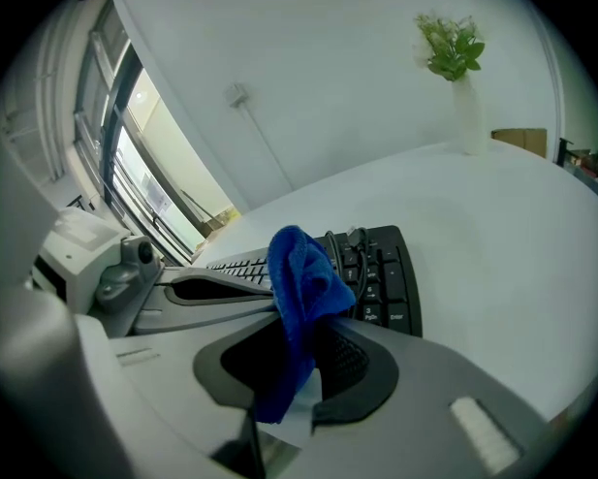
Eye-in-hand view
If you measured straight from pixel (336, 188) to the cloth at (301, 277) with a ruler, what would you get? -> 36.8 cm
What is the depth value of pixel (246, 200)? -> 79.7 cm
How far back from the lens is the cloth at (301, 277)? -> 9.0 cm
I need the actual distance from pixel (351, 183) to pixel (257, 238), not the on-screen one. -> 30.2 cm
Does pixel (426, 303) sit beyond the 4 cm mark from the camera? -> yes
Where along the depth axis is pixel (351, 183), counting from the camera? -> 37.1 cm
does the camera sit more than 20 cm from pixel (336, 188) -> yes
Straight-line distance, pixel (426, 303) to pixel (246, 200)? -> 85.8 cm
